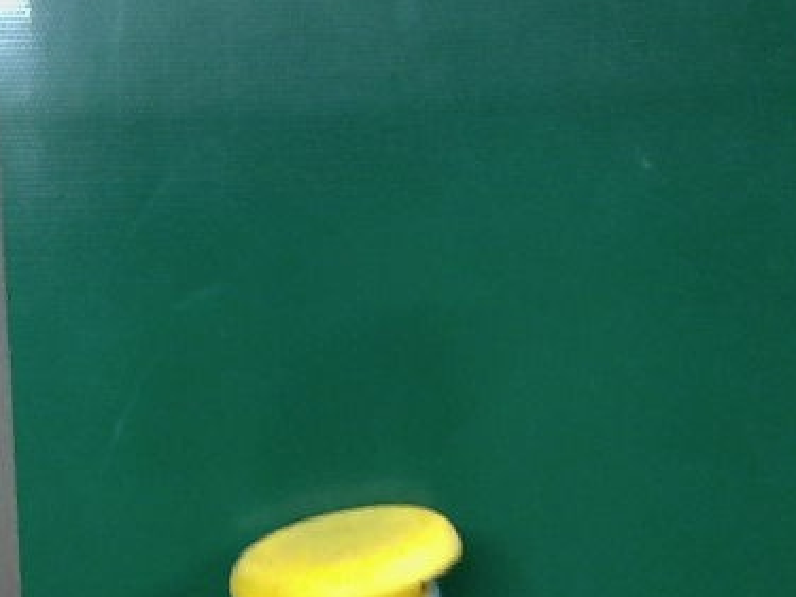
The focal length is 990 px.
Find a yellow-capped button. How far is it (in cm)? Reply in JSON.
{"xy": [342, 570], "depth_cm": 15.2}
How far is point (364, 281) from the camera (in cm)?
17.6
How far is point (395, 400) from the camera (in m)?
0.18
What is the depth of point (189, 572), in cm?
17.6
